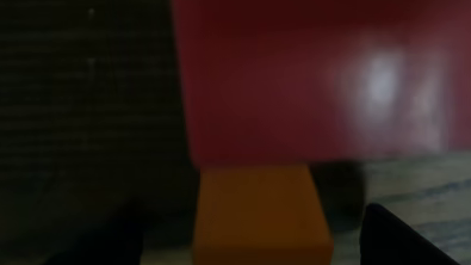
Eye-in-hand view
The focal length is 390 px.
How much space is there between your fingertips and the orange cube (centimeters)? 2.8 cm in a straight line.
